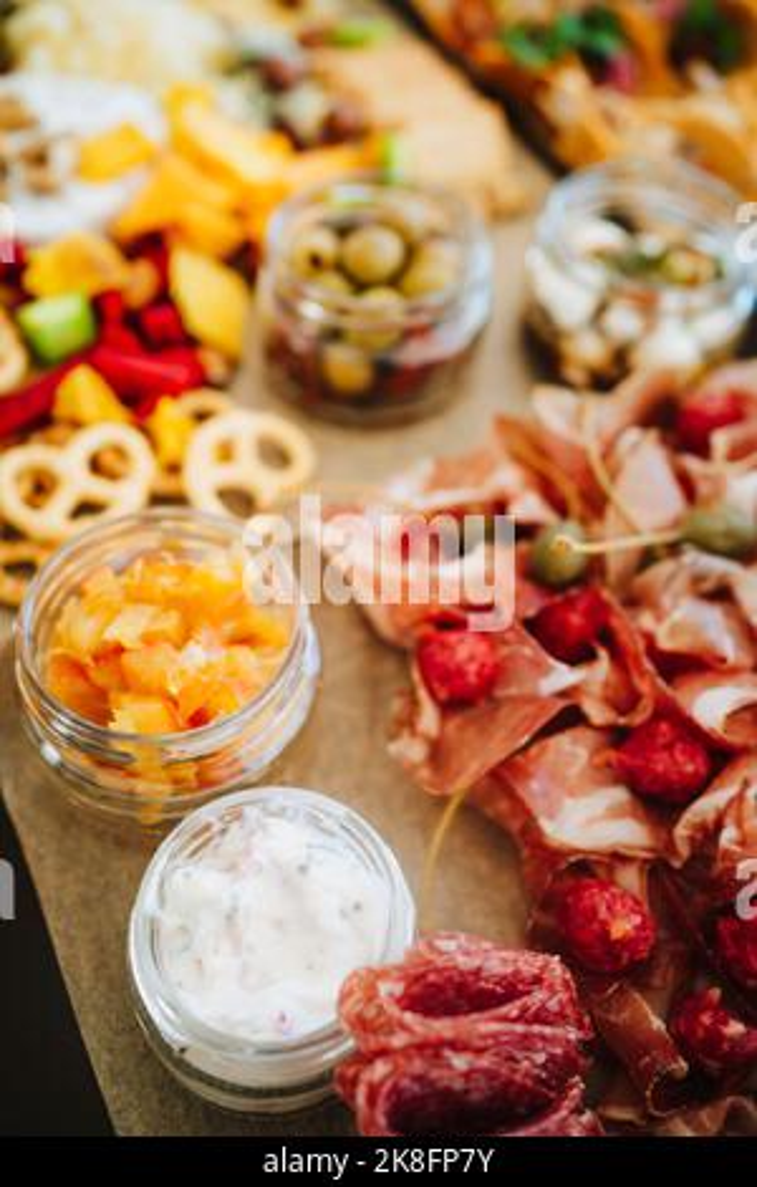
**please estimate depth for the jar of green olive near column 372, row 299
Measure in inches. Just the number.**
23.3

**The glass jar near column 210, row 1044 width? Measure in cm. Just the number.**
7.5

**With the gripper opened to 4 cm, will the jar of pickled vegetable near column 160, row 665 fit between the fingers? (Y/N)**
N

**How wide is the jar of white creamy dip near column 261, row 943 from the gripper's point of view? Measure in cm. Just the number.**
7.5

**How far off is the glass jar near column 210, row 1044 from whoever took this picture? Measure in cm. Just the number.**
43.9

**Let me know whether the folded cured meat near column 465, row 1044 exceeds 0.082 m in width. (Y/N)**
N

